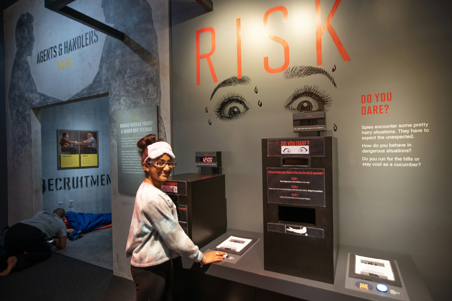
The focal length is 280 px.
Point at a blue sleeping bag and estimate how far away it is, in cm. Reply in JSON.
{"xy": [87, 220], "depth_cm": 395.0}
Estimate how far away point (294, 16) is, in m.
1.73
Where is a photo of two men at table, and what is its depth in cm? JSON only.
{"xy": [74, 143], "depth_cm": 424.9}
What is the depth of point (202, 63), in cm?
203.3
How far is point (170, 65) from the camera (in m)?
2.18
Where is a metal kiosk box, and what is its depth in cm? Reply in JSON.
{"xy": [300, 206], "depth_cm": 137.6}
